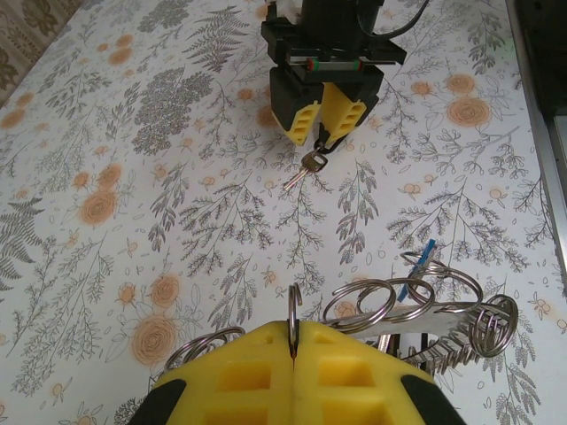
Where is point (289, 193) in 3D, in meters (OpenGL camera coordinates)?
(0.003, 0.019, -0.334)

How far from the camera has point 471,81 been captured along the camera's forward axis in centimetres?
35.8

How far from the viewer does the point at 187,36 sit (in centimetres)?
51.7

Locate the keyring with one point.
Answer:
(390, 320)

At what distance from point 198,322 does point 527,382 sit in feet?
0.789

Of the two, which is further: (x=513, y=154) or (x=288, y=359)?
(x=513, y=154)

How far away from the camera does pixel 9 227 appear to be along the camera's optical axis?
1.286 ft

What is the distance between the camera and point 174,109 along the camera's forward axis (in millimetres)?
436

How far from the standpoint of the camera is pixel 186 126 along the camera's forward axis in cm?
41.5

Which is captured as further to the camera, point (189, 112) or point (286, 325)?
point (189, 112)

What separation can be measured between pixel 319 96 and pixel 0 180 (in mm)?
431

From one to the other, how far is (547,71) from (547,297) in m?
0.231

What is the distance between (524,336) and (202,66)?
463 millimetres

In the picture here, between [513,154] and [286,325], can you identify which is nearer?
[286,325]

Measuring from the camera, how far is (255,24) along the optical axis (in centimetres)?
49.3

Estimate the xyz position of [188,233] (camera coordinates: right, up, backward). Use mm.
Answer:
(-96, -20, -336)

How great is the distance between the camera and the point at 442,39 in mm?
397

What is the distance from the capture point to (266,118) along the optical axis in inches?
15.47
